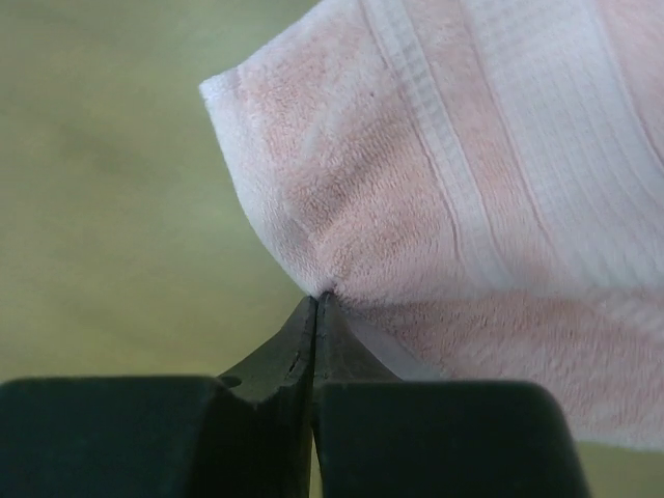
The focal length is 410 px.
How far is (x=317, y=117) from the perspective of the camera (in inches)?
4.96

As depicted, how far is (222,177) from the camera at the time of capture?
150 mm

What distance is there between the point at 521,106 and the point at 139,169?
138mm

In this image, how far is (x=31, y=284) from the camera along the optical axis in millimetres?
206

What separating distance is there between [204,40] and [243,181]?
48 millimetres

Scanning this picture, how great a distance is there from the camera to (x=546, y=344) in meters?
0.128

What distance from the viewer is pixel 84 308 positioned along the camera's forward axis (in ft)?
0.651

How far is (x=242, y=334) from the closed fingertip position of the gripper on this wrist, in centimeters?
4.2

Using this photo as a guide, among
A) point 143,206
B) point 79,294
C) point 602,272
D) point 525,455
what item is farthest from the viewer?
point 79,294

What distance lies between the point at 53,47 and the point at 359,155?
129 mm

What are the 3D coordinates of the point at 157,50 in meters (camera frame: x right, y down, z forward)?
(-0.062, -0.071, 0.142)

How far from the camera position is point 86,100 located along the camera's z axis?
158mm

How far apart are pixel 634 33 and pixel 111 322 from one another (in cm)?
22.2

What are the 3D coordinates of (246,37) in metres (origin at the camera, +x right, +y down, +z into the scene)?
(-0.028, -0.069, 0.130)

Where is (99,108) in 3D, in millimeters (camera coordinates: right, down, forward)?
(-91, -56, 158)

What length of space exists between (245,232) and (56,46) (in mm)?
102

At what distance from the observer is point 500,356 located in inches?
5.21

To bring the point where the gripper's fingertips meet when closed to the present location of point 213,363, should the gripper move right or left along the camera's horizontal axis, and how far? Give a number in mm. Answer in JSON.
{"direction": "left", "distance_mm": 48}

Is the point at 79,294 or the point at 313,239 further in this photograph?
the point at 79,294

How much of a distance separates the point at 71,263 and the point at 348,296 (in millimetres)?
140

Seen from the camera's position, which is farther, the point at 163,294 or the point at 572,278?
the point at 163,294

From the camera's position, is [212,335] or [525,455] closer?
[525,455]

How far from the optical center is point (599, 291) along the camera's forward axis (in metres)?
0.119

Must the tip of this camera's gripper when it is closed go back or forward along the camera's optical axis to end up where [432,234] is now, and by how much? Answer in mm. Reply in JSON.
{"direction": "back", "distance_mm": 24}

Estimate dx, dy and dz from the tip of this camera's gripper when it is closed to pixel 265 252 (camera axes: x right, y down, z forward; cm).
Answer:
(-2.1, -1.9, 0.5)

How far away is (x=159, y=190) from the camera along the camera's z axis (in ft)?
0.528

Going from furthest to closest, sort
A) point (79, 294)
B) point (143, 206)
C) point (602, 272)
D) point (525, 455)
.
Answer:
point (79, 294)
point (143, 206)
point (602, 272)
point (525, 455)
